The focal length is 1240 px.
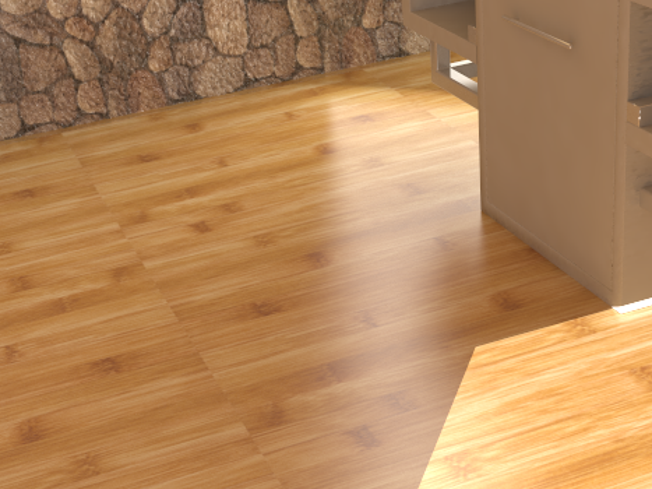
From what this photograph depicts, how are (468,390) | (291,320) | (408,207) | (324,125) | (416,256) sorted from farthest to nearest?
(324,125) → (408,207) → (416,256) → (291,320) → (468,390)

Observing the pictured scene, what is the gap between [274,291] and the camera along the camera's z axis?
2258 mm

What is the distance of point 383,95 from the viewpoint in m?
3.16

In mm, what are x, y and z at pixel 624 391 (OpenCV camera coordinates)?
(447, 221, 1885)

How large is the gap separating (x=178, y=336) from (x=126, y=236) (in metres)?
0.45

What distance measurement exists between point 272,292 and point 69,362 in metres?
0.40

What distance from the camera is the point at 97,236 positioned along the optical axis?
2530 mm

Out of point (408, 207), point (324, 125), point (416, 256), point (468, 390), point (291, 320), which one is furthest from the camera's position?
point (324, 125)

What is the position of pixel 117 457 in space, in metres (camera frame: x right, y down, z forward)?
(-0.31, 0.32, 1.82)

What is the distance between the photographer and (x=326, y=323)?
7.02ft

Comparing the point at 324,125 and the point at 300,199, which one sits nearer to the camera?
the point at 300,199

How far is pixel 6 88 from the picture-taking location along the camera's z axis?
3014 mm

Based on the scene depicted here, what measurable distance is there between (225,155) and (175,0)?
481 millimetres

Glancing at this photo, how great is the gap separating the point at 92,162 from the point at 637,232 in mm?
1379

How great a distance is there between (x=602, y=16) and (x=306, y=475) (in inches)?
32.9

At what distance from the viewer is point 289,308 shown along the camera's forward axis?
220 centimetres

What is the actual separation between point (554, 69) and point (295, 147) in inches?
35.9

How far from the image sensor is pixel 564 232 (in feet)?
7.23

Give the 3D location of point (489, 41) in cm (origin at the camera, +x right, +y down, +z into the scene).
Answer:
(30, -37, 230)

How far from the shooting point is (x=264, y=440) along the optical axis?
6.03 ft

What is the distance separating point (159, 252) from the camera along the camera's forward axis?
2443mm

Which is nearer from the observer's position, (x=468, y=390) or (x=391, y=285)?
(x=468, y=390)

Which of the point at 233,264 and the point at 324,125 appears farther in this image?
the point at 324,125
